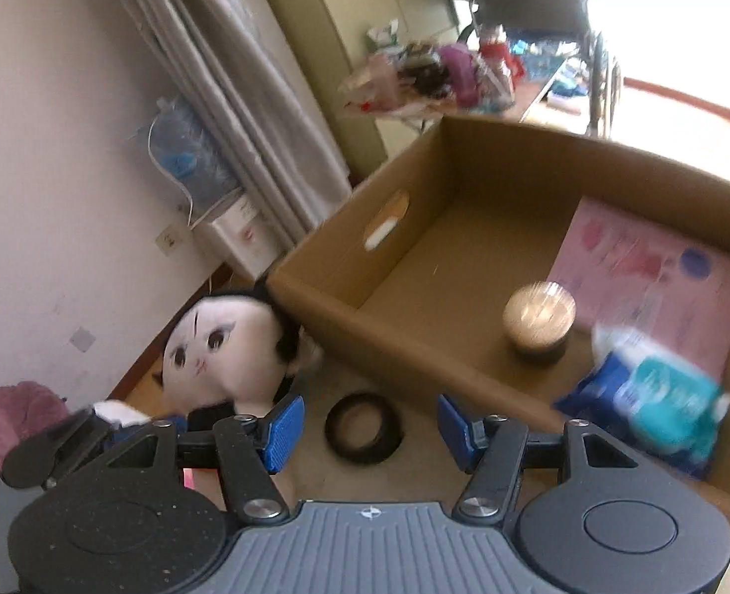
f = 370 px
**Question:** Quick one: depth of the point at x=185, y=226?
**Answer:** That's 48.9 in.

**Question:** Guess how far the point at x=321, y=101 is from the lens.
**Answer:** Roughly 48.9 in.

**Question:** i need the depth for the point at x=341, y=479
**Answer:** Its depth is about 10.9 in.

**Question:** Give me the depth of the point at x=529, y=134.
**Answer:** Looks like 12.5 in.

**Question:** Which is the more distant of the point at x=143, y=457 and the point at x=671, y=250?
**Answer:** The point at x=671, y=250.

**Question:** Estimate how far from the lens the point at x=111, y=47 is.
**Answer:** 29.6 in, roughly.

